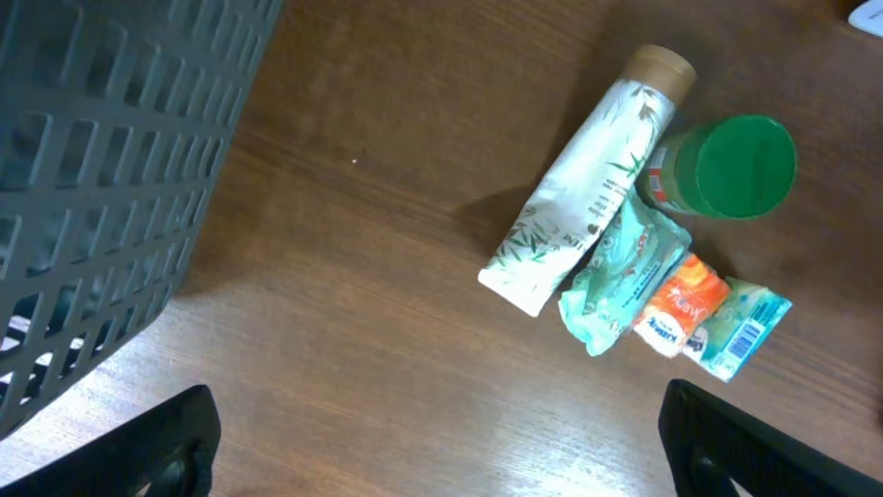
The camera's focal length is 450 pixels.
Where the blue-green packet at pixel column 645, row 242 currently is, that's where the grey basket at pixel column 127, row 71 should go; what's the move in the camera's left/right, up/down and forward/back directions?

0.271 metres to the right, 0.064 metres down, 0.160 metres forward

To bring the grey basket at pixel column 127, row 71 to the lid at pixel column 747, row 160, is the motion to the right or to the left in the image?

right

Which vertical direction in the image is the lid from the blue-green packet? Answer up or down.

up

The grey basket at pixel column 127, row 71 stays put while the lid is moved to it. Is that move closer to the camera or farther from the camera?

closer

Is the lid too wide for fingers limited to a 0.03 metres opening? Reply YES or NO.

YES

